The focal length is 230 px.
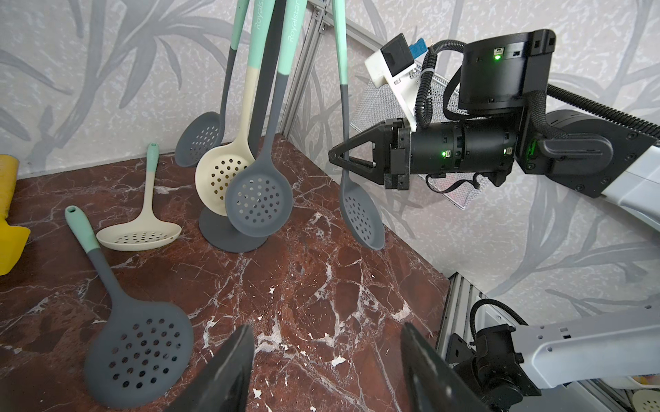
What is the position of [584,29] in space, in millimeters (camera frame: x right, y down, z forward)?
(473, -304, 427)

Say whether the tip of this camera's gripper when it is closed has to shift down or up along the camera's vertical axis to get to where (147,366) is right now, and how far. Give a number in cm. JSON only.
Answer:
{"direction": "down", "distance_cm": 12.4}

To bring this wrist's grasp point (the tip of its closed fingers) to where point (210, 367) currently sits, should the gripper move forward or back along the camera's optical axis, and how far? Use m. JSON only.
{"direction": "back", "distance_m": 0.025}

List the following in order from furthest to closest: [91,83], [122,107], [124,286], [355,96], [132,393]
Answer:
1. [355,96]
2. [122,107]
3. [91,83]
4. [124,286]
5. [132,393]

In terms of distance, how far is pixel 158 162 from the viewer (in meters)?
0.510

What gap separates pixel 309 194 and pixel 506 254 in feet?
1.794

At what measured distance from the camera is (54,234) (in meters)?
0.341

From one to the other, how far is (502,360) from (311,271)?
1.106ft

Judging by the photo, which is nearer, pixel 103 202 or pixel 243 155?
pixel 243 155

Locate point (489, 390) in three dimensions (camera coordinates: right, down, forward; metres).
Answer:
(0.245, 0.266, 0.353)

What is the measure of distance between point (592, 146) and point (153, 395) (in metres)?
0.498

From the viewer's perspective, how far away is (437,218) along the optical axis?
2.228ft

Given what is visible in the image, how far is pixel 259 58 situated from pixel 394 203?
1.885ft

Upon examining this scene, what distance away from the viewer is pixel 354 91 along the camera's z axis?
0.697 m

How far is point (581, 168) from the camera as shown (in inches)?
8.17

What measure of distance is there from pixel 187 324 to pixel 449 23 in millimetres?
745

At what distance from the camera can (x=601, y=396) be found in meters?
0.526

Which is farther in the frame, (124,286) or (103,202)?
(103,202)

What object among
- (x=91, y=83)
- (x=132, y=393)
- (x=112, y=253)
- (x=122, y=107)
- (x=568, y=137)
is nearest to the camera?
(x=568, y=137)

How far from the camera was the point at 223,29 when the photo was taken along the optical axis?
1.678 feet

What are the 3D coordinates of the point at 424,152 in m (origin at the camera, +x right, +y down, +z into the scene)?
(0.109, -0.055, 0.262)

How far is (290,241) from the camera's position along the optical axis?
20.30 inches

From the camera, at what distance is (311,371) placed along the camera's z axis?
35.9cm

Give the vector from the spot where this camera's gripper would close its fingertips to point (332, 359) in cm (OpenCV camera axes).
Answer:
(0.7, 18.9, 28.8)

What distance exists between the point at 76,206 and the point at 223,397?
1.587ft

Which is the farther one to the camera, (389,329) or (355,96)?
(355,96)

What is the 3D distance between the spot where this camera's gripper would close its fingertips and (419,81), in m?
0.255
